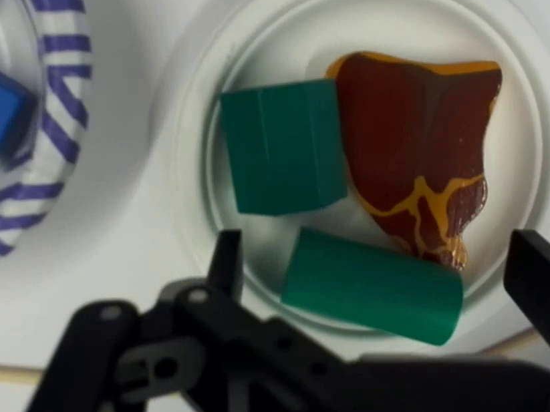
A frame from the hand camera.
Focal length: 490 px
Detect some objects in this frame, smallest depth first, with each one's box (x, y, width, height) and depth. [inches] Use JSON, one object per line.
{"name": "green hexagonal block", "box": [221, 79, 126, 137], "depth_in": 6.1}
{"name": "green cylinder block", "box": [281, 229, 183, 116], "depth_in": 6.9}

